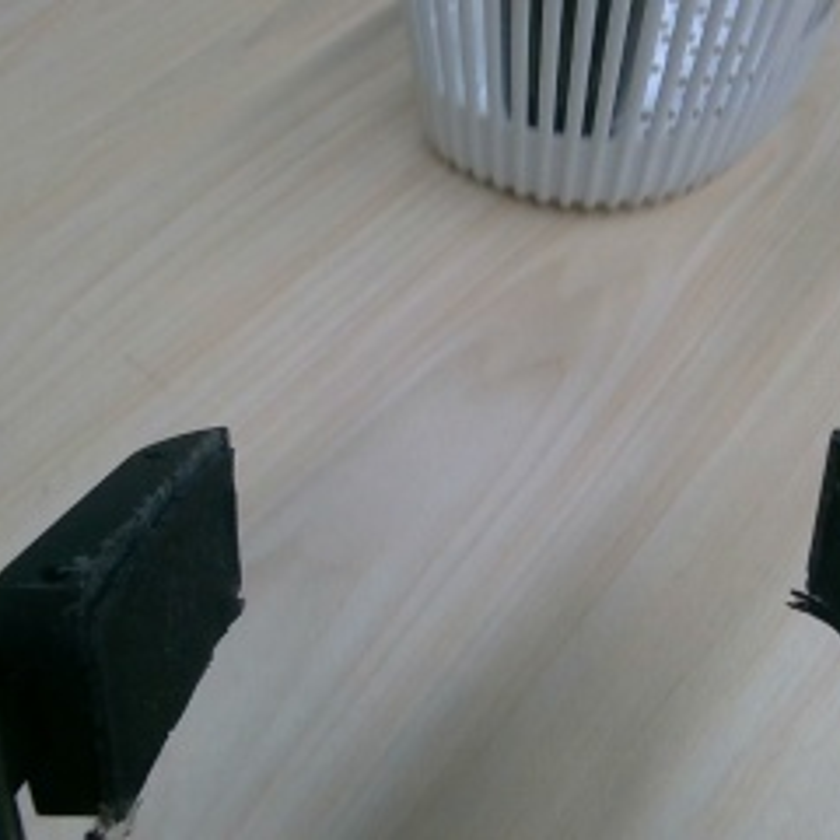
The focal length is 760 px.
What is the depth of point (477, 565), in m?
0.187
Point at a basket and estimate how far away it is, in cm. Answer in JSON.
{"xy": [610, 96], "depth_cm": 20.1}
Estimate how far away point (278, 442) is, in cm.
20.6
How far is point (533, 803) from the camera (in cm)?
16.1
